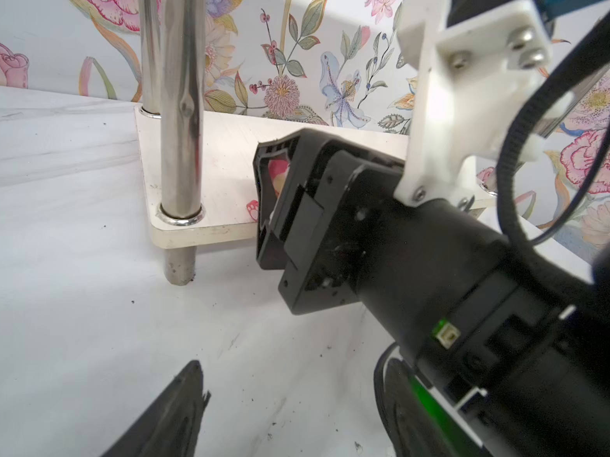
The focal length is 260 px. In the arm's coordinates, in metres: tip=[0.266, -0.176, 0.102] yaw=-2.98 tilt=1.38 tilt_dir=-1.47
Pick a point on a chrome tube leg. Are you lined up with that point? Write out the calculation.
Chrome tube leg: pixel (183, 36)
Going straight down, the gripper lands at: (245, 456)
Offset right in the image ≈ -0.071 m
Offset up in the image ≈ 0.100 m
Image right, in the arm's axes = (cos(yaw), sin(yaw)) = (cos(-2.98), sin(-2.98)) = (-0.987, -0.161)
Image up, in the arm's axes = (-sin(yaw), cos(yaw)) = (0.161, -0.987)
Move = offset right · image right + offset up · image up = -0.071 · (-0.987, -0.161) + 0.100 · (0.161, -0.987) = (0.086, -0.087) m
Target = tip + move = (0.266, -0.176) + (0.086, -0.087) = (0.352, -0.263) m
Length of the move = √(0.086² + (-0.087)²) = 0.122 m
Lined up (within 0.02 m)? 0.122 ≥ 0.02, so no
